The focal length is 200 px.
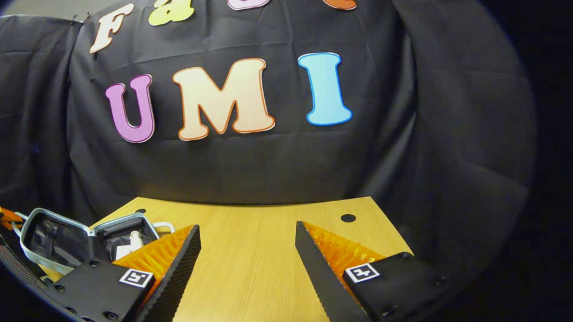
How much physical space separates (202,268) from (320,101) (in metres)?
0.72

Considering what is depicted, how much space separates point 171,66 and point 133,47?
287mm

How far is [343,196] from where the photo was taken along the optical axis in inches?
30.90

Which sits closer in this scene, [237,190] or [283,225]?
[283,225]

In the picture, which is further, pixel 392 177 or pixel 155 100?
pixel 392 177

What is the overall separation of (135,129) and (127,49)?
0.47m

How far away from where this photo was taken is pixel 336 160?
0.72 meters

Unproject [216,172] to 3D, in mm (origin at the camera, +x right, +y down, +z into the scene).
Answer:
(-261, 52, 694)

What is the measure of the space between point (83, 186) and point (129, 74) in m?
0.78

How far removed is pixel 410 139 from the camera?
73.7 centimetres

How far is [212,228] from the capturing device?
24.09 inches

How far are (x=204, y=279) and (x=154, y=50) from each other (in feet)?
3.19

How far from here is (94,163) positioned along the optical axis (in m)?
0.62

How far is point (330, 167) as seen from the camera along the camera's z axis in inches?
28.63

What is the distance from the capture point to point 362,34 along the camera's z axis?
62.0cm

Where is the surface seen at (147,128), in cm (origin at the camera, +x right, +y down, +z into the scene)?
(-52.6, -13.4, 59.0)

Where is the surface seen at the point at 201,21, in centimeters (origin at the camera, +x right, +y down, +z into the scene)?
(-34.0, -69.9, 57.7)

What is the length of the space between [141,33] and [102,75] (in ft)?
1.00

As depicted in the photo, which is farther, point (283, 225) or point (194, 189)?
point (194, 189)

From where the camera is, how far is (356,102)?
673mm

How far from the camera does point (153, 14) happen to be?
0.51m
